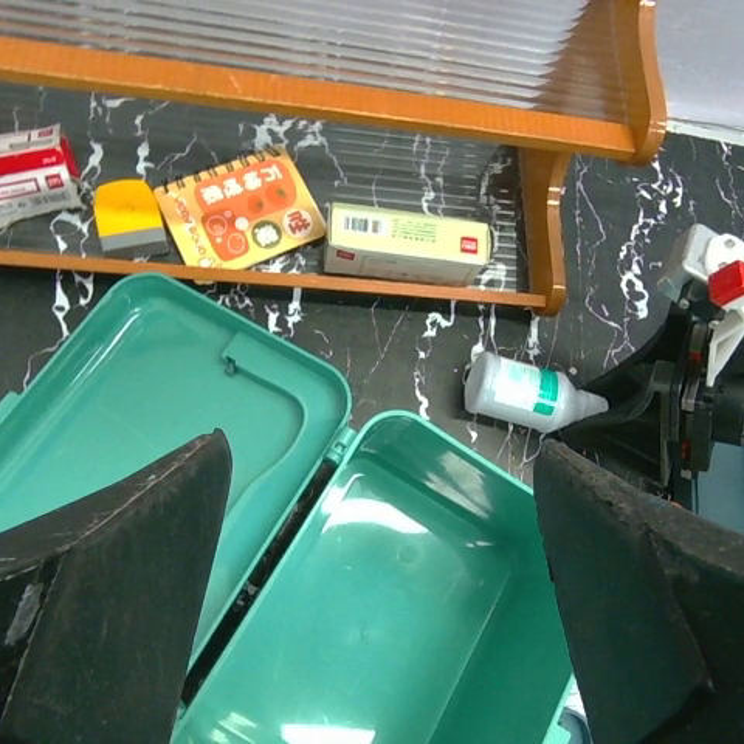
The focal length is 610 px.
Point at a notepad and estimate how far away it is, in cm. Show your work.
Pixel: (239, 210)
Edges: (173, 239), (305, 186)
Apparent span = √((305 - 173)² + (239 - 186)²) = 142 px
True span ≈ 10.6 cm
Depth = focal length · true span / apparent span = 610 · 10.6 / 142 = 45.5 cm
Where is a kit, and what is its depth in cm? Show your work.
Pixel: (521, 388)
Edges: (526, 427), (543, 369)
Apparent span = √((543 - 526)² + (427 - 369)²) = 60 px
True span ≈ 4.3 cm
Depth = focal length · true span / apparent span = 610 · 4.3 / 60 = 43.7 cm
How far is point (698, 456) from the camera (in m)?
0.38
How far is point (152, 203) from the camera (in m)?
0.43
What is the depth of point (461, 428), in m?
0.45
